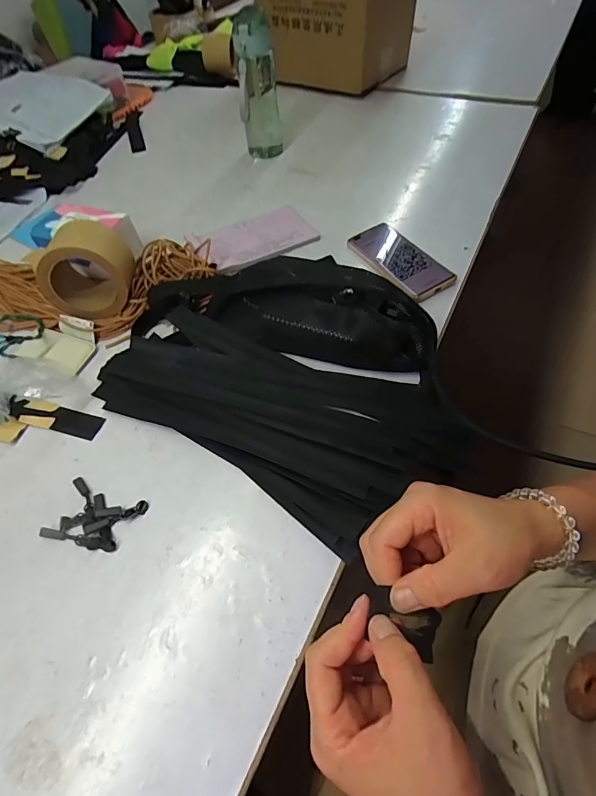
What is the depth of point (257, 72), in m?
0.70
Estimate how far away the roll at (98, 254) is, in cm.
52.8
